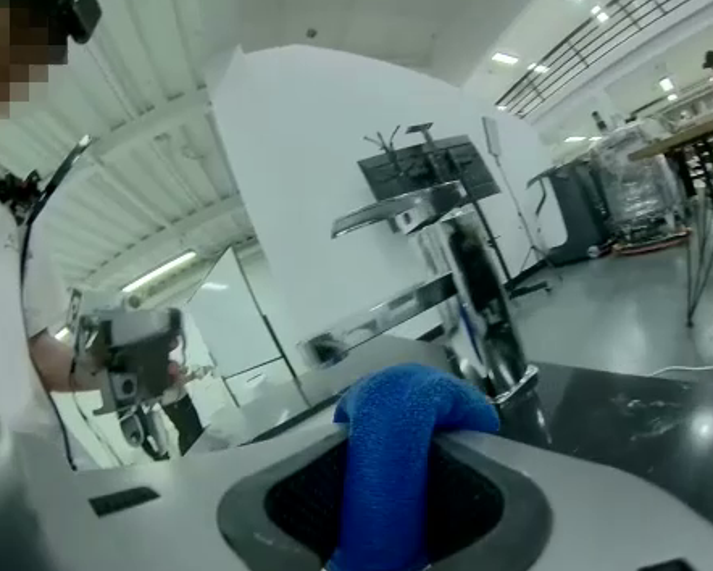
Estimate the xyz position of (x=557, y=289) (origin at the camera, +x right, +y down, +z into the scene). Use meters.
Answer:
(1.679, 0.005, 1.659)

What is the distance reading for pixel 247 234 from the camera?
4.245 metres

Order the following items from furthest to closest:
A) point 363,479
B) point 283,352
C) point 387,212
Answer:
point 283,352
point 387,212
point 363,479

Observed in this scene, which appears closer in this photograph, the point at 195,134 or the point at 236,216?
the point at 195,134

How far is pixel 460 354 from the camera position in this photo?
0.177 m

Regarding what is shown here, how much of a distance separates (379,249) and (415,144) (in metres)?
1.138

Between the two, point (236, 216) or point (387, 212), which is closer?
point (387, 212)

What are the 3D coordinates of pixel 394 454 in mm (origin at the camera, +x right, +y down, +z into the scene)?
(11, 56, 69)

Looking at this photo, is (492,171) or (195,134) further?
(492,171)

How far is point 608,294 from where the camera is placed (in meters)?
1.102

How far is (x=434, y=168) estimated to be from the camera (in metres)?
1.845

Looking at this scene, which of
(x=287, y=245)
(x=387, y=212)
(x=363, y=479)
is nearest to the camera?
(x=363, y=479)

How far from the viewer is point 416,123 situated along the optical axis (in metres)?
2.258

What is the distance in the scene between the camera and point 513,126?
8.835ft

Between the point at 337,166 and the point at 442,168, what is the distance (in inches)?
34.18

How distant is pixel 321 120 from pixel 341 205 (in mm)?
875

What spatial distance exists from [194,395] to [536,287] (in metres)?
5.195

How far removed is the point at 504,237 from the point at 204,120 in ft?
9.755

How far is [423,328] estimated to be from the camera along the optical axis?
6.992 feet

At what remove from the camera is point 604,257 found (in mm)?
1684

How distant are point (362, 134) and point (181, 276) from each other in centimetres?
390.9

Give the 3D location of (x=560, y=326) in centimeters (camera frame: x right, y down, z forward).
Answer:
(121.3, 22.9, 115.2)

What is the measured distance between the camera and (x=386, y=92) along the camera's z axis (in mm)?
2266
